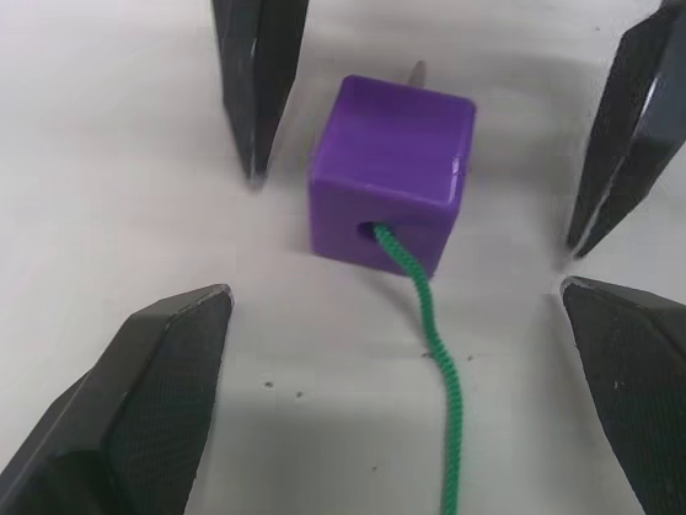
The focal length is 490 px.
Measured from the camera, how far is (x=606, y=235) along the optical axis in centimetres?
11.1

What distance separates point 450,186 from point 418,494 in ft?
0.183

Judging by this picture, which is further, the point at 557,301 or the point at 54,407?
the point at 557,301

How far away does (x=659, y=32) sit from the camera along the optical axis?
0.086 meters

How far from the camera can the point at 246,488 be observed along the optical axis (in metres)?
0.086

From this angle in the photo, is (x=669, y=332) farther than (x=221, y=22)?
No

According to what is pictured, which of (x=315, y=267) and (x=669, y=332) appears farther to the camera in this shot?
(x=315, y=267)

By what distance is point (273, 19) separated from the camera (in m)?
0.100

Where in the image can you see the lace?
[454,403]

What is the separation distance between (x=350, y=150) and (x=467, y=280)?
1.56 inches

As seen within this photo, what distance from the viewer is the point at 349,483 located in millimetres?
87

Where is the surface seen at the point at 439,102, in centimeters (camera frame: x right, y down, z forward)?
(2.0, -3.2, 9.8)

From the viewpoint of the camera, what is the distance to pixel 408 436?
9.1 cm

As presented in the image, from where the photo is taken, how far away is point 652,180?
93 millimetres

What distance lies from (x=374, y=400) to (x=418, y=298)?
24mm

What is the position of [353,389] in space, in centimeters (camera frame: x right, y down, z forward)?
(0.2, 2.6, 9.5)

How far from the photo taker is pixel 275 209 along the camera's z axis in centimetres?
11.5
